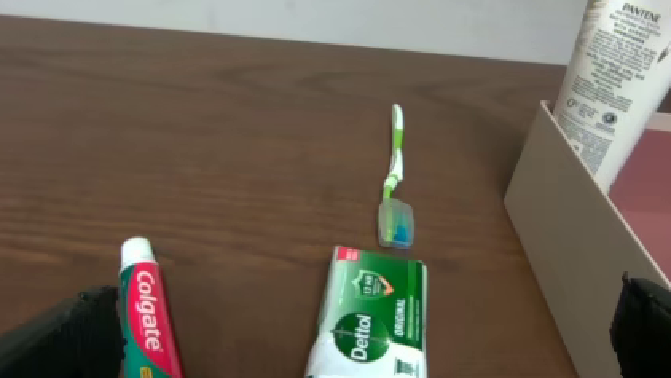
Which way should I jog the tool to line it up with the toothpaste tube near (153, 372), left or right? To bring the tool in line with the toothpaste tube near (153, 372), nudge it left.
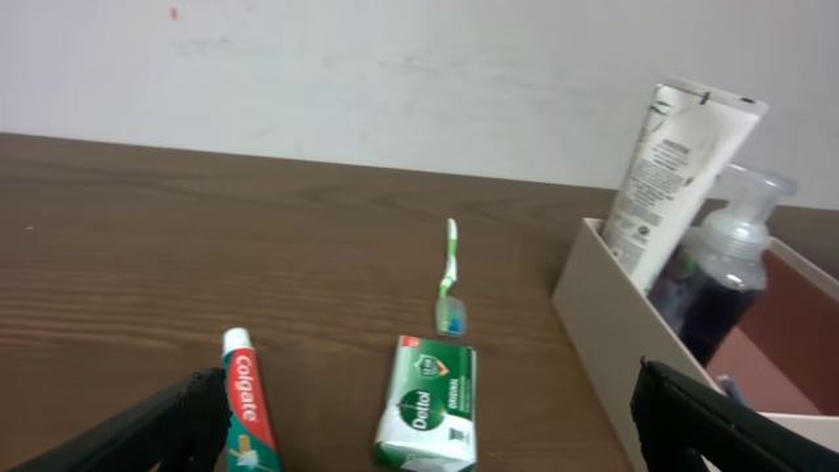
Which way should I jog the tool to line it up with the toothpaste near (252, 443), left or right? To bring the tool in line with the toothpaste near (252, 443), nudge it left.
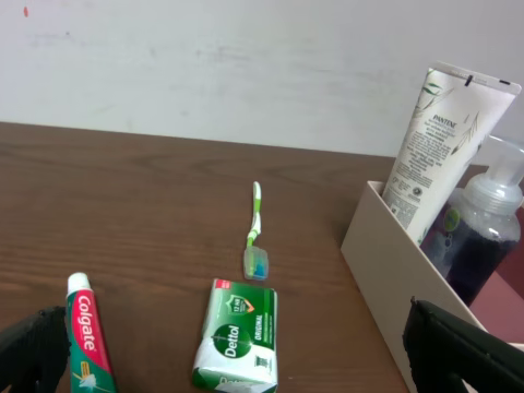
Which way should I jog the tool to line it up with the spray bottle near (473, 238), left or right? To bring the tool in line with the spray bottle near (473, 238), nudge it right.
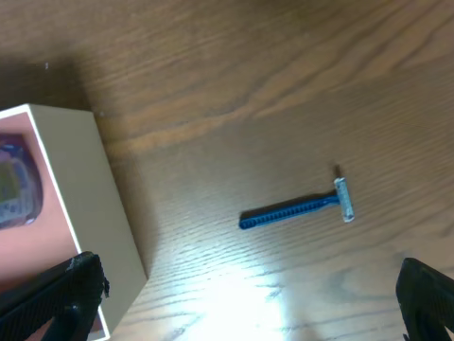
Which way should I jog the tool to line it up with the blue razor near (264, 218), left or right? To bring the tool in line with the blue razor near (264, 218), nudge it right.
